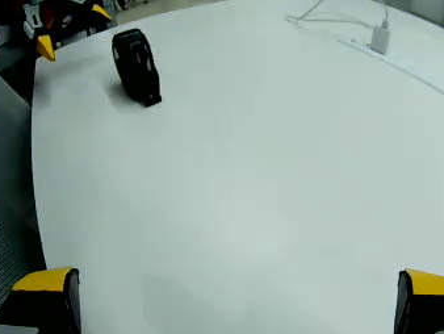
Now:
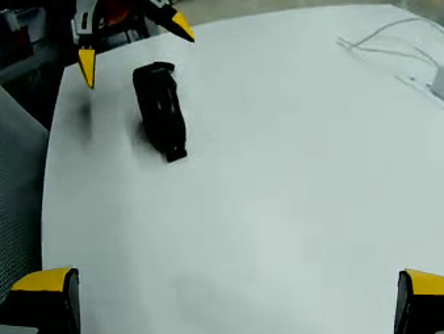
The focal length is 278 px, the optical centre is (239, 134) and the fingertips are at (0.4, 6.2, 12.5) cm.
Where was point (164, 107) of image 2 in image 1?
[142, 60]
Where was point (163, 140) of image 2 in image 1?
[140, 91]
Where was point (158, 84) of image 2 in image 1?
[136, 42]
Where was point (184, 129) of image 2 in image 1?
[158, 81]
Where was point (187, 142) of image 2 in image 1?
[160, 92]
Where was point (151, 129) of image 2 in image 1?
[128, 83]
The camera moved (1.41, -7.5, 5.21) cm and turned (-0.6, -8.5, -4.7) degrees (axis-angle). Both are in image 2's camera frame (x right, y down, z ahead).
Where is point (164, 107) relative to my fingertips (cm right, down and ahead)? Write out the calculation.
Same point in image 1: (142, 60)
Lens distortion: too large to triangulate
Depth by eye ~ 29.6 cm
Right of the camera ~ -8.2 cm
Down from the camera ~ -3.0 cm
From the fingertips = (right, down, depth) - fingertips = (-8.2, -3.0, 29.6) - (0.4, 6.2, 12.5) = (-8.6, -9.2, 17.1) cm
Would the fingertips close on that exact spot? no
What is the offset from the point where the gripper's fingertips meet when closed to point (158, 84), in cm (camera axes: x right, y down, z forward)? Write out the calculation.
Same point in image 1: (136, 42)
Lens distortion: too large to triangulate
Depth by eye ~ 29.4 cm
Right of the camera ~ -8.9 cm
Down from the camera ~ -5.5 cm
From the fingertips = (right, down, depth) - fingertips = (-8.9, -5.5, 29.4) - (0.4, 6.2, 12.5) = (-9.3, -11.7, 16.9) cm
Would the fingertips close on that exact spot? no
